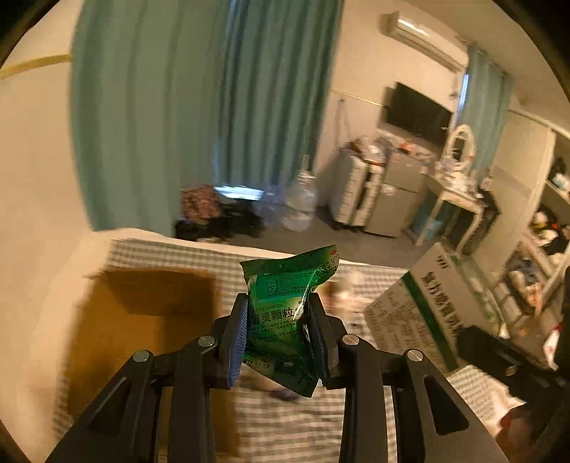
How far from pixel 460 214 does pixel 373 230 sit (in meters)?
1.275

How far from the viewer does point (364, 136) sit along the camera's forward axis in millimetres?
1671

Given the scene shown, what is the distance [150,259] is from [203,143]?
4.526ft

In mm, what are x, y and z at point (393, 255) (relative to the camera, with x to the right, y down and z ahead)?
(1002, 108, 1724)

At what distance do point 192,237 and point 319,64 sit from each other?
1742 millimetres

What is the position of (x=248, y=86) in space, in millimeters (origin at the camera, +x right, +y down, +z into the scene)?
(-246, -1352, 1540)

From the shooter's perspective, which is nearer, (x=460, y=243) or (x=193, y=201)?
(x=193, y=201)

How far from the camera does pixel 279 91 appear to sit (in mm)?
1572

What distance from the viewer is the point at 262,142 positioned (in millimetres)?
1848

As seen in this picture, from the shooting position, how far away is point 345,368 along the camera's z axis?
0.064 m

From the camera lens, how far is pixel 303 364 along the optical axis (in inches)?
3.61

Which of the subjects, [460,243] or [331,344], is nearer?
[331,344]

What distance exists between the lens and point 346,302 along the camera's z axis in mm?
438

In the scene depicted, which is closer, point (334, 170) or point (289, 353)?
point (289, 353)

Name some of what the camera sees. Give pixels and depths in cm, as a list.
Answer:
- floor (317, 238): 172.1 cm
- checked tablecloth (285, 427): 26.5 cm
- green medicine sachet (285, 302): 10.8 cm
- brown cardboard box (142, 320): 35.2 cm

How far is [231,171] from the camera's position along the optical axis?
200.1 centimetres

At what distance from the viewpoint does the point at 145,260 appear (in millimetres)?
468

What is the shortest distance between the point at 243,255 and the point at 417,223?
2.086 m
